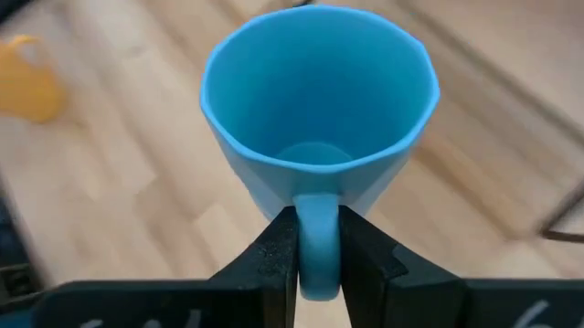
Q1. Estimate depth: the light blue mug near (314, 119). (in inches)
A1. 7.0 in.

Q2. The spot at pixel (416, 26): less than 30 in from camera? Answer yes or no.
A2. Yes.

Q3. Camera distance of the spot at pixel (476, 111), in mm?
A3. 337 mm.

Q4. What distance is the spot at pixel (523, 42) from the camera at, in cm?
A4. 34.7 cm.

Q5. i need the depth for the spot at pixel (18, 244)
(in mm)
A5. 387 mm.

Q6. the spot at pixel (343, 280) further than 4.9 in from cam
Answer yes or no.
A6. No.

